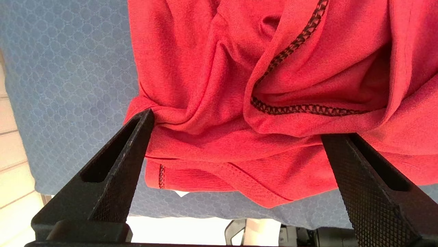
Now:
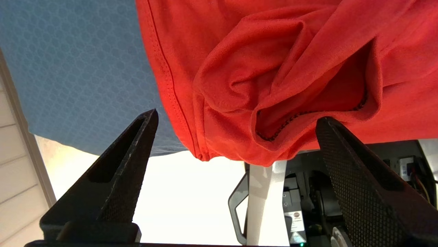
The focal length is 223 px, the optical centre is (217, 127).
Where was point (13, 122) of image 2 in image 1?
[16, 129]
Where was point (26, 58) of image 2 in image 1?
[37, 139]
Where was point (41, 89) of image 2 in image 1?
[49, 165]
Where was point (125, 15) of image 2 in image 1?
hidden
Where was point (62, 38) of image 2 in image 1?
[73, 132]
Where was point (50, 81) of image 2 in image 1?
[58, 162]
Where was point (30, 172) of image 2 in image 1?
[30, 178]
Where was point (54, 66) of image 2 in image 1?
[63, 152]
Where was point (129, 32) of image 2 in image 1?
hidden
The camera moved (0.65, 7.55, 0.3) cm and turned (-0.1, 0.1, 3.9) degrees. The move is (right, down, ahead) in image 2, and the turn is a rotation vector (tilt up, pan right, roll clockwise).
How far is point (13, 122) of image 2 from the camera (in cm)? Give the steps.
Match in image 1: (16, 129)
Lens distortion: small
Without the rotation = (16, 129) rotated by (0.1, -0.1, -3.9) degrees = (16, 142)
Parallax in y = 142 − 122 = 20 px
Pixels from centre = 142 − 127 = 15 px
Depth = (focal length × move down − pixels from centre × move ahead) / parallax = (223 × 7.55 − 15 × 0.3) / 20 = (1683.65 − 4.5) / 20 = 1679.15 / 20 = 84.0 cm
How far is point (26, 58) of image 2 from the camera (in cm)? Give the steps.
Match in image 1: (37, 139)
Lens distortion: small
Without the rotation = (37, 139) rotated by (0.1, -0.1, -3.9) degrees = (38, 151)
Parallax in y = 151 − 58 = 93 px
Pixels from centre = 151 − 127 = 24 px
Depth = (focal length × move down − pixels from centre × move ahead) / parallax = (223 × 7.55 − 24 × 0.3) / 93 = (1683.65 − 7.2) / 93 = 1676.45 / 93 = 18.0 cm
